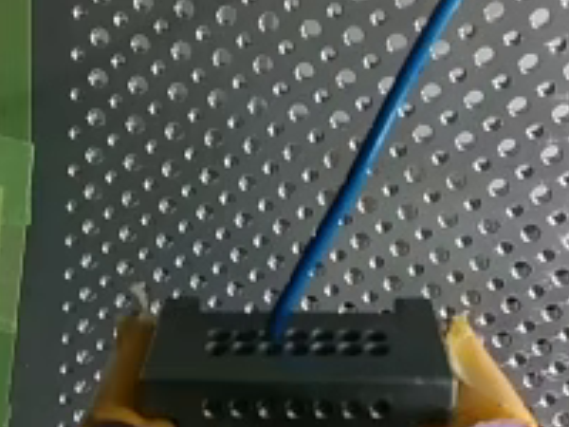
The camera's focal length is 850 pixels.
**Question:** am i right that the spot at x=499, y=123 is further from camera than the spot at x=64, y=391
**Answer:** nope

**Question:** how far away is the spot at x=46, y=408 from the camera in this shot
Use centimeters. Digits only.
**Answer:** 49.7

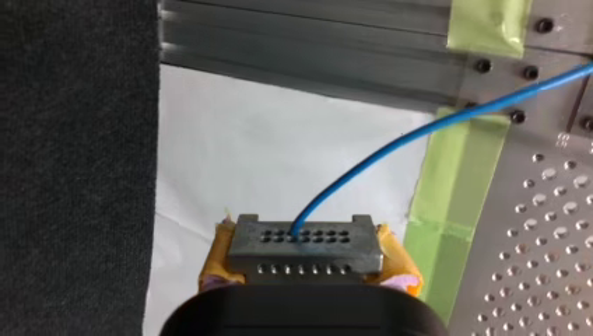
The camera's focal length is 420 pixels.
**Question:** am i right that the spot at x=258, y=122 is further from camera than the spot at x=519, y=107
**Answer:** yep

**Question:** how far away is the spot at x=481, y=74 from the camera in this shot
Use centimeters. Digits only.
**Answer:** 29.3

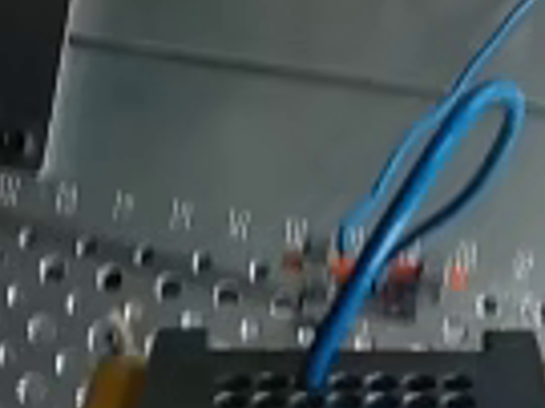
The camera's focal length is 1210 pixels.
**Question:** how far away is the clip near x=397, y=292 from the camera in this shot
Use centimeters. Digits only.
**Answer:** 41.6

